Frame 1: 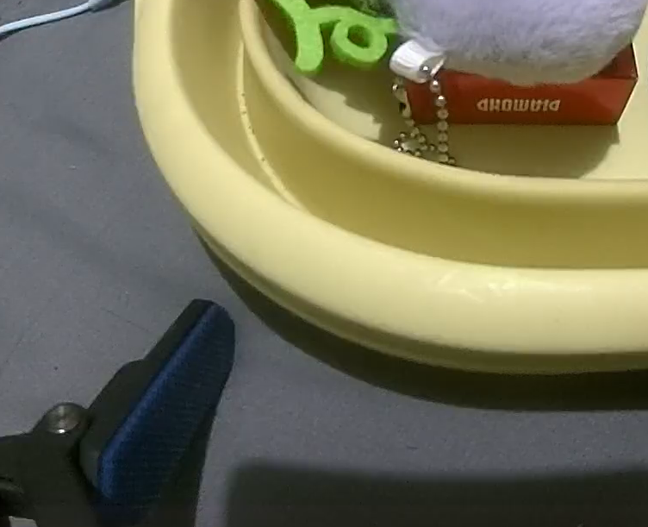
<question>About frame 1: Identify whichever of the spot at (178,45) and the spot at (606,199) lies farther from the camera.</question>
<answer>spot at (178,45)</answer>
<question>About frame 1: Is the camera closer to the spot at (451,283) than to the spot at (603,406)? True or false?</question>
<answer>true</answer>
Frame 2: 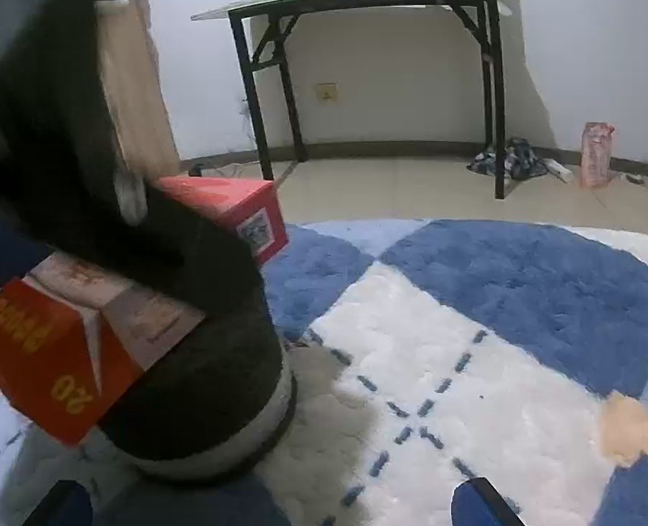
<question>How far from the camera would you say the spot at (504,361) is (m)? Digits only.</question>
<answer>0.153</answer>
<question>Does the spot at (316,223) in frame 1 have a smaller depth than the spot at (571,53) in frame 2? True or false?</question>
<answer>true</answer>
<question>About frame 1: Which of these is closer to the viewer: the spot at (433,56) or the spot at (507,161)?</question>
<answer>spot at (433,56)</answer>
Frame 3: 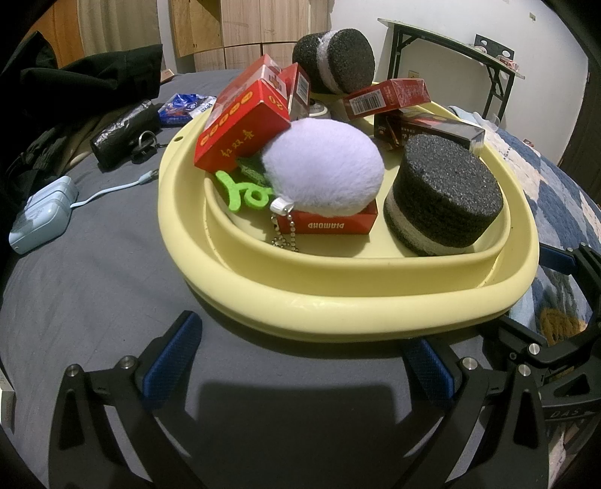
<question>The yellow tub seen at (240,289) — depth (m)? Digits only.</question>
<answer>0.074</answer>
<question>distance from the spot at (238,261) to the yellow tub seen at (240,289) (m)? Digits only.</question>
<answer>0.027</answer>
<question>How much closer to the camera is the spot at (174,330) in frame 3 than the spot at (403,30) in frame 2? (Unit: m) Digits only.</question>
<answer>1.592</answer>
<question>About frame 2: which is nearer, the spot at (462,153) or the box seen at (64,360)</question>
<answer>box seen at (64,360)</answer>
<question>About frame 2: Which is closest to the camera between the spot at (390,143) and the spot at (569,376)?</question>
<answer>spot at (569,376)</answer>
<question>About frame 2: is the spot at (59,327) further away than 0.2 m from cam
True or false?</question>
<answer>false</answer>
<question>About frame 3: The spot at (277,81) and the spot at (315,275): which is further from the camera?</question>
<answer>spot at (277,81)</answer>
